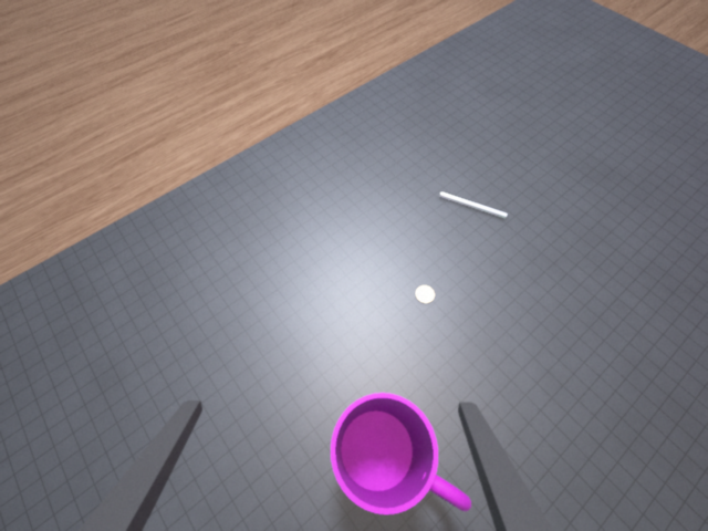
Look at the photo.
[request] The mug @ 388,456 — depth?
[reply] ~31.3 centimetres.
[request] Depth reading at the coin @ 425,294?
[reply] ~38.5 centimetres.
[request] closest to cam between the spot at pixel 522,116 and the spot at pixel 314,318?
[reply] The spot at pixel 314,318.
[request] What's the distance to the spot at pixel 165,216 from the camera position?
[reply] ~43.7 centimetres.
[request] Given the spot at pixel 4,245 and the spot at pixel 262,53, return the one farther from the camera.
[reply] The spot at pixel 262,53.
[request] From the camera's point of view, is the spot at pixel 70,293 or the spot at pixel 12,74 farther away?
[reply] The spot at pixel 12,74.
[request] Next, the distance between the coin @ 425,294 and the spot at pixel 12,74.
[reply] ~272.9 centimetres.
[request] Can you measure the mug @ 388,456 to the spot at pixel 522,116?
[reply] ~47.9 centimetres.
